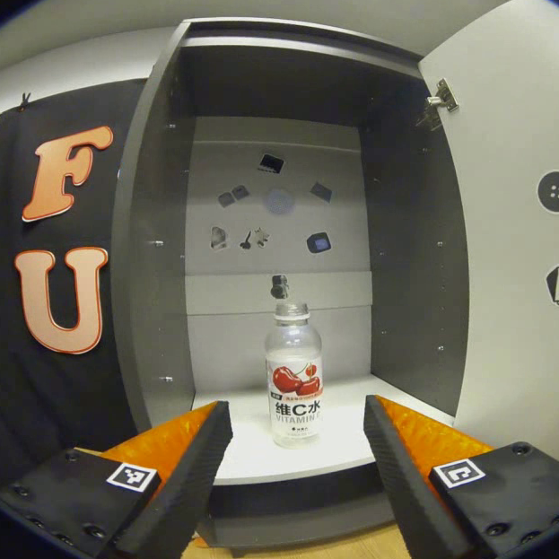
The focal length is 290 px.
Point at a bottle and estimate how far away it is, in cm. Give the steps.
Pixel: (292, 347)
Edges: (267, 375), (322, 372)
Span in pixels = √((322 - 267)² + (375 - 372)²) = 55 px
True span ≈ 6.0 cm
Depth = focal length × true span / span in pixels = 290 × 6.0 / 55 = 31.6 cm
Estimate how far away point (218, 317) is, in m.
0.49
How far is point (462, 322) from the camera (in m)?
0.32
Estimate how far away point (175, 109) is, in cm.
29.1
